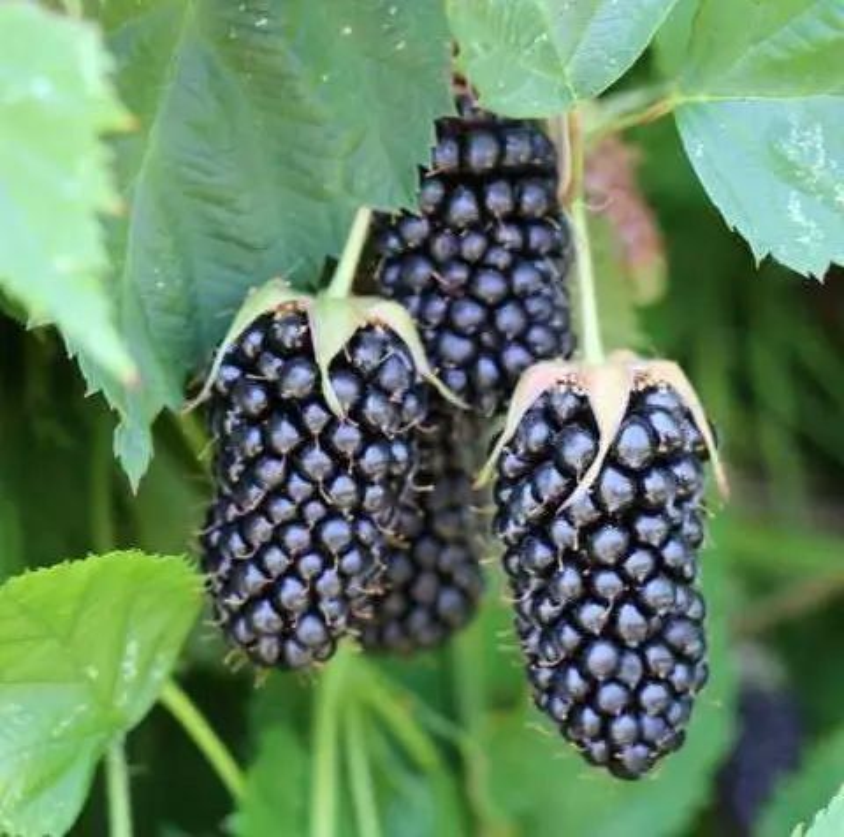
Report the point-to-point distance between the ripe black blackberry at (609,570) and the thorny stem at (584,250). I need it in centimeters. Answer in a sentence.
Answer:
Measured in 3D, the distance from the ripe black blackberry at (609,570) to the thorny stem at (584,250) is 3.6 centimeters.
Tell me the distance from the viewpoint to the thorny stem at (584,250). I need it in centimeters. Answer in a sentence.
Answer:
In this image, the depth of the thorny stem at (584,250) is roughly 32.5 centimeters.
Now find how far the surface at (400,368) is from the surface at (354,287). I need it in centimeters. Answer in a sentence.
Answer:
The distance separating the surface at (354,287) and the surface at (400,368) is roughly 1.9 centimeters.
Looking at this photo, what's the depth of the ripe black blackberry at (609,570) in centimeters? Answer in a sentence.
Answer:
The ripe black blackberry at (609,570) lies at roughly 31.0 centimeters from the camera.
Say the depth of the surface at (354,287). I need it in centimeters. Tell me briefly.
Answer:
The depth of the surface at (354,287) is 32.9 centimeters.
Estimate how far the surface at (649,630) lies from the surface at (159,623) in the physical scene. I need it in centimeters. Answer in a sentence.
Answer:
A straight line from the surface at (159,623) to the surface at (649,630) would be 5.5 centimeters long.
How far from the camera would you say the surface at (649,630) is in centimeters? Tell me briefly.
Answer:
The depth of the surface at (649,630) is 31.3 centimeters.
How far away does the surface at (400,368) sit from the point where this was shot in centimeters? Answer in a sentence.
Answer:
The surface at (400,368) appears at a camera distance of 31.3 centimeters.
